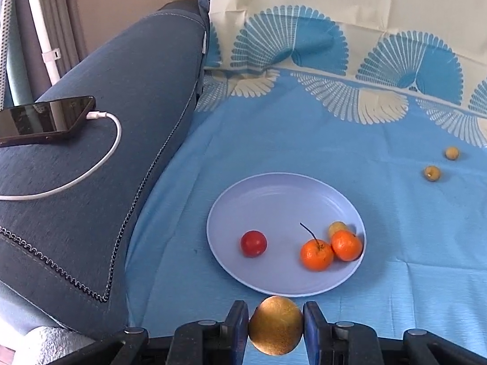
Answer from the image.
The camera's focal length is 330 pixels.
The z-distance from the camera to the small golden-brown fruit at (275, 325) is 12.8cm.
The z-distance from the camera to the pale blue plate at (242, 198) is 44.7cm.
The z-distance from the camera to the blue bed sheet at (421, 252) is 42.6cm.
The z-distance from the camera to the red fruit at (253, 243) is 38.7cm.
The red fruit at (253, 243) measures 3.3cm across.
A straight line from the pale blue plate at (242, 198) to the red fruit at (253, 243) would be 8.6cm long.
